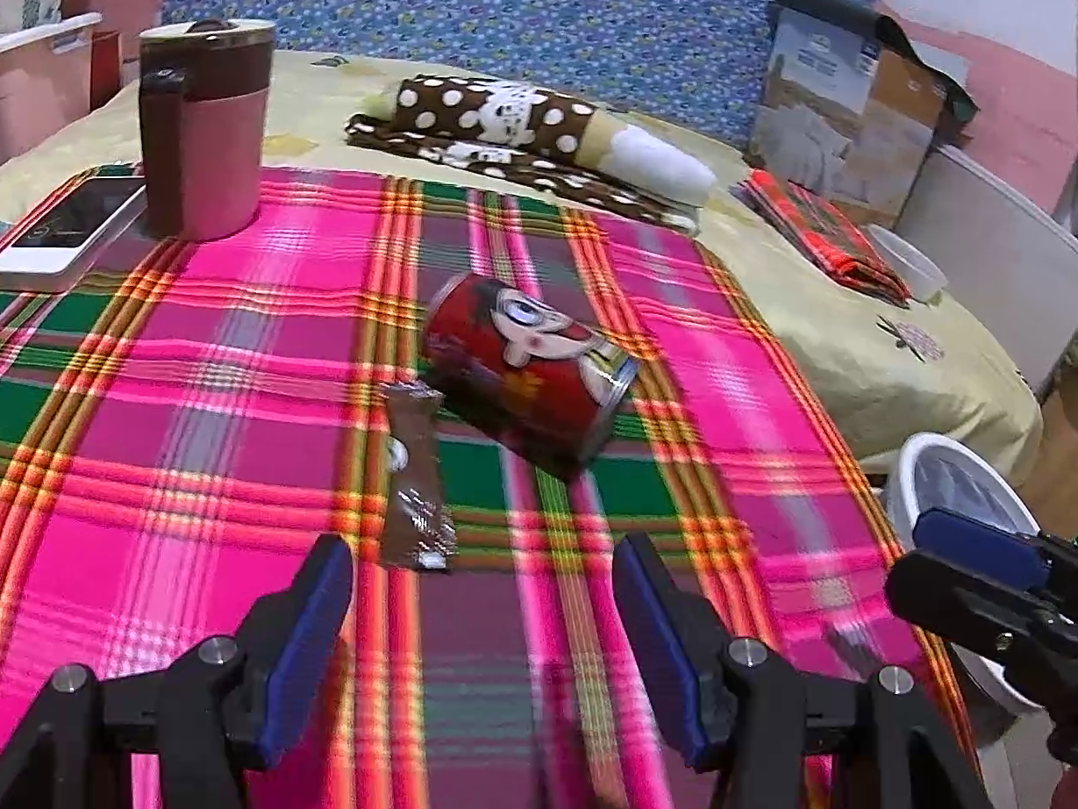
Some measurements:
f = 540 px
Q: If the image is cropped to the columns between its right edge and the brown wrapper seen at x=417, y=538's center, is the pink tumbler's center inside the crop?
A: No.
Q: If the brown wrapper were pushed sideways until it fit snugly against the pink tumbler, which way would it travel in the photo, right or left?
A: Left.
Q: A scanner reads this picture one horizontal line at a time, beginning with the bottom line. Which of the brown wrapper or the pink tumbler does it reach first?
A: The brown wrapper.
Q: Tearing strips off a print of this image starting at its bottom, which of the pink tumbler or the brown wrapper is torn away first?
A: The brown wrapper.
